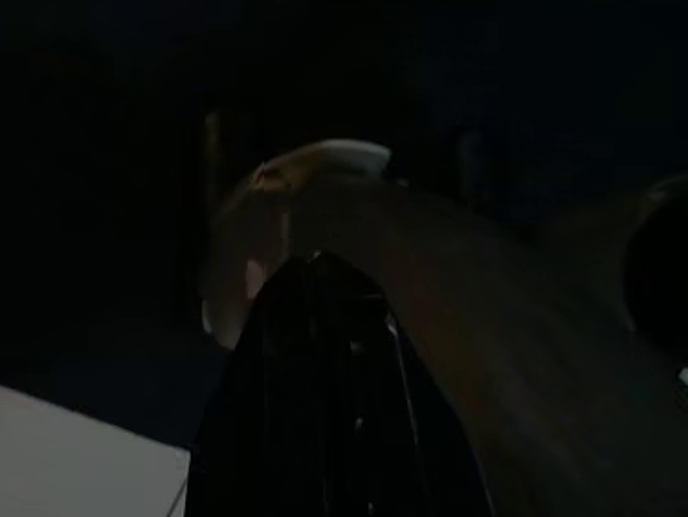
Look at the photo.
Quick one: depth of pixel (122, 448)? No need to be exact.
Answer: 26 in from the camera.
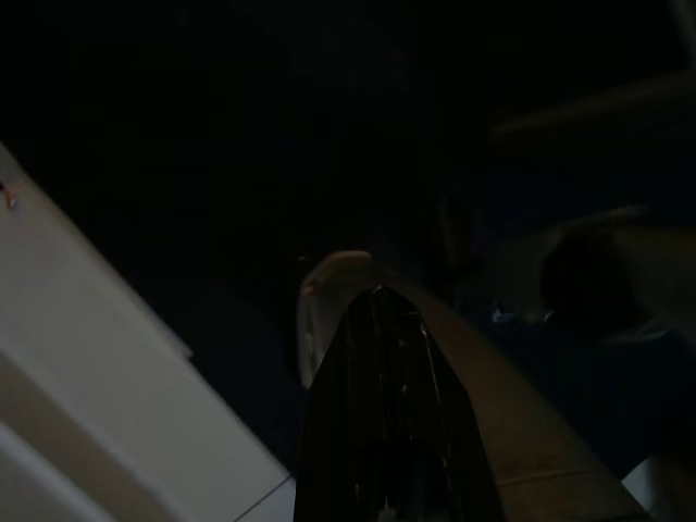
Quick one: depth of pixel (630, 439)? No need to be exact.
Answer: 33 in from the camera.
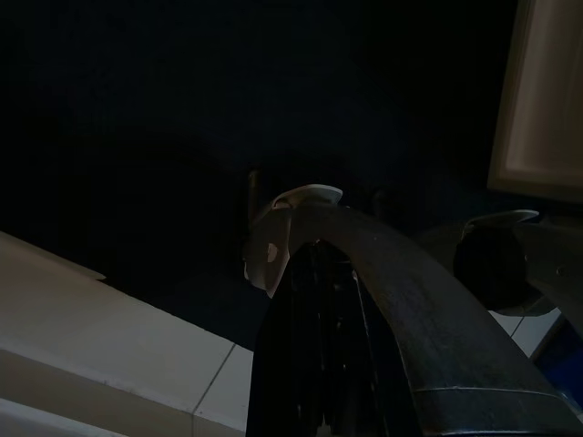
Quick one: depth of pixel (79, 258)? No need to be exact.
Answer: 22 in from the camera.
